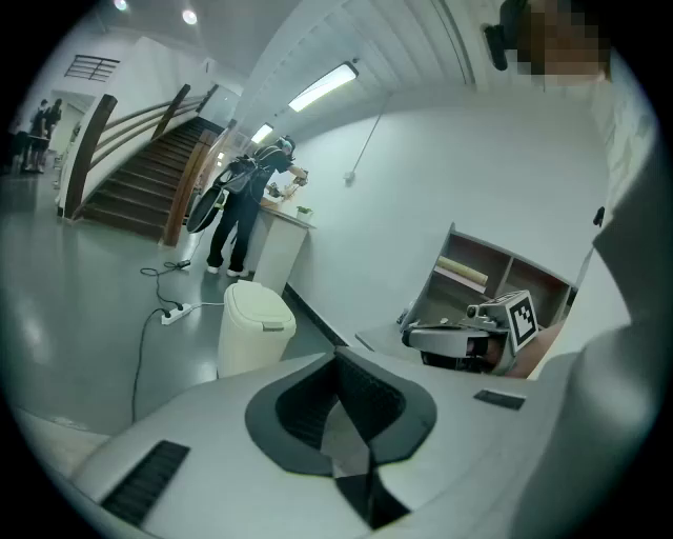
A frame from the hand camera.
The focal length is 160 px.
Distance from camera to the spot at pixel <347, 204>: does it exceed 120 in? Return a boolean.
false
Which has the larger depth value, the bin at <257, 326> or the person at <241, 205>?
the person
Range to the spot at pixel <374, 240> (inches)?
43.1 in
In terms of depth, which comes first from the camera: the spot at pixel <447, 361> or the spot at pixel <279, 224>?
the spot at pixel <447, 361>
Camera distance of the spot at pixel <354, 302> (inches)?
43.8 in
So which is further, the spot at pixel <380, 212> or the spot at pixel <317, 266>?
the spot at pixel <317, 266>
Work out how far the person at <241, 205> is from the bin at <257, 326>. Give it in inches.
50.2 in
